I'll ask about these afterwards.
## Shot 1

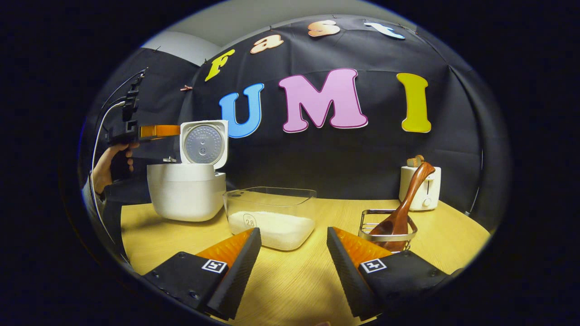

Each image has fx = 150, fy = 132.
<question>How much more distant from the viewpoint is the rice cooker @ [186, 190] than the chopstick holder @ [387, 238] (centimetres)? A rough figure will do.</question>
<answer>20</answer>
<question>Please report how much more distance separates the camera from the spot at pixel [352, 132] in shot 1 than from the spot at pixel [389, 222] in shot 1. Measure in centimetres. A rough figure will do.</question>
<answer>38</answer>
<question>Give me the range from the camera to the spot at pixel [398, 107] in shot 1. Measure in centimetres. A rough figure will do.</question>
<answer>42</answer>
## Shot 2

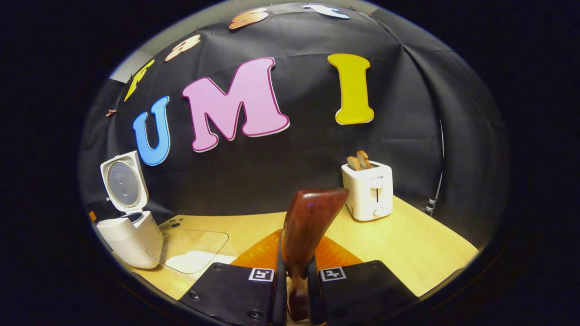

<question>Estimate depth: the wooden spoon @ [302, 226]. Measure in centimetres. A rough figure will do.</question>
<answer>7</answer>
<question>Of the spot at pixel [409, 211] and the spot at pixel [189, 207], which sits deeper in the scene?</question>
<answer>spot at pixel [189, 207]</answer>
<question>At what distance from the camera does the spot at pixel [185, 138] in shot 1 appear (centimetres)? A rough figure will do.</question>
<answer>50</answer>
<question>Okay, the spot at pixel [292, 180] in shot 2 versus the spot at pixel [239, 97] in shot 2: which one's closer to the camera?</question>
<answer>spot at pixel [239, 97] in shot 2</answer>
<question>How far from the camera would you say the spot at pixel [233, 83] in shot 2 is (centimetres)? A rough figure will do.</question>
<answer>38</answer>
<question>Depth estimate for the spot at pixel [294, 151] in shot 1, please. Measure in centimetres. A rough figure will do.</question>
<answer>64</answer>
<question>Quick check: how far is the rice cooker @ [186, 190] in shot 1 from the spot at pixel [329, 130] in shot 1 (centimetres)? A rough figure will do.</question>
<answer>56</answer>
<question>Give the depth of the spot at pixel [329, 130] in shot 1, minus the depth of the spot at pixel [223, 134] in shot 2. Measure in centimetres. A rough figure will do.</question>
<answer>13</answer>
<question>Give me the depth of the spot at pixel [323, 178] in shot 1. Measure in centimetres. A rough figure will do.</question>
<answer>64</answer>
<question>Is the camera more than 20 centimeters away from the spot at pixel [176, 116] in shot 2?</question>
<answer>Yes.</answer>
